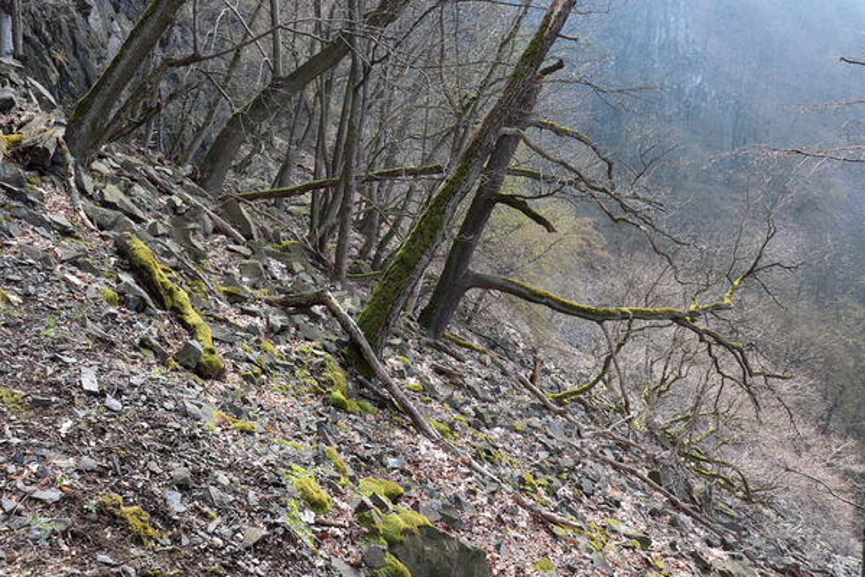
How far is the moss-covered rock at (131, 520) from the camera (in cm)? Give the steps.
Edge pixels: (104, 494), (161, 542)
Actual span ≈ 32.6 cm
Span in the image = sqrt((161 - 104)^2 + (542 - 494)^2) = 75 px
Focal length ≈ 530 px
Distance from the camera = focal length * actual span / span in the image = 530 * 32.6 / 75 = 230.4 cm
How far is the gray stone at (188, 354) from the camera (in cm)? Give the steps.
Edge pixels: (197, 342), (182, 366)
Actual span ≈ 21.7 cm
Span in the image = sqrt((197 - 182)^2 + (366 - 342)^2) = 28 px
Distance from the camera = focal length * actual span / span in the image = 530 * 21.7 / 28 = 410.8 cm
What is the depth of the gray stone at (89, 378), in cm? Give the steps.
Edge pixels: (86, 366), (92, 393)
Actual span ≈ 15.4 cm
Span in the image = sqrt((92 - 86)^2 + (393 - 366)^2) = 28 px
Distance from the camera = focal length * actual span / span in the image = 530 * 15.4 / 28 = 291.5 cm
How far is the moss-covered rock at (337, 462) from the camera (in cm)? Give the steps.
Edge pixels: (325, 446), (346, 475)
Actual span ≈ 25.6 cm
Span in the image = sqrt((346 - 325)^2 + (475 - 446)^2) = 36 px
Distance from the camera = focal length * actual span / span in the image = 530 * 25.6 / 36 = 376.9 cm
